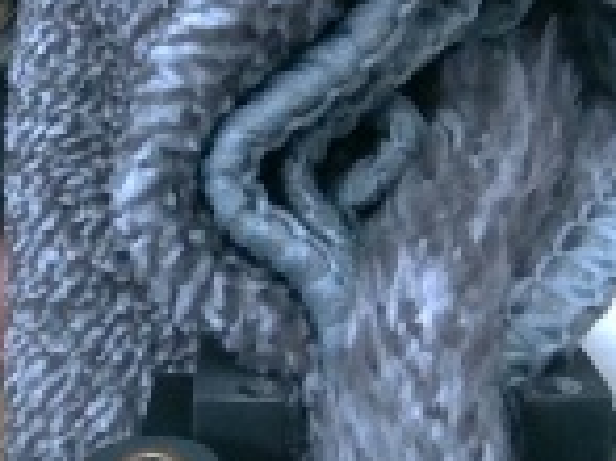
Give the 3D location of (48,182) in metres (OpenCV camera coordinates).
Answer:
(-0.029, -0.005, 0.102)

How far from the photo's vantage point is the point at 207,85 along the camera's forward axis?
0.077 meters

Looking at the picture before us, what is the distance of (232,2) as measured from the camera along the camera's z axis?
75 mm

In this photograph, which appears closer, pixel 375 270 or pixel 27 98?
pixel 375 270

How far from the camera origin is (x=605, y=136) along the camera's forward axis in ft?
0.294

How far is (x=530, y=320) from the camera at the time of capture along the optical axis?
8.3 cm

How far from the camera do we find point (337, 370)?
79 mm

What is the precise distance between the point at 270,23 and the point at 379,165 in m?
0.017

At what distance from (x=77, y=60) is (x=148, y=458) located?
45mm

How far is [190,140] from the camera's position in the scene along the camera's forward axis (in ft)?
0.256

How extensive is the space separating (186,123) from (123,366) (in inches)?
1.26

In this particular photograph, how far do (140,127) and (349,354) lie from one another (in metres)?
0.027

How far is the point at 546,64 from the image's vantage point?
0.282 feet

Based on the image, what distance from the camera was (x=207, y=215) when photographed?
0.266ft

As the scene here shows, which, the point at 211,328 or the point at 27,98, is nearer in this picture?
the point at 211,328

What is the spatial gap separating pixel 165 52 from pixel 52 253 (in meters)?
0.034

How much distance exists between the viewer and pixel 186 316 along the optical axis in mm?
82

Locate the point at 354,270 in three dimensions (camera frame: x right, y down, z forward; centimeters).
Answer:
(0.4, 0.4, 8.2)

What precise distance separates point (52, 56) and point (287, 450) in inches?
2.01

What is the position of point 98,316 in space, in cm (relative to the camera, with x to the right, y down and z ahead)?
(-2.3, 0.9, 9.8)
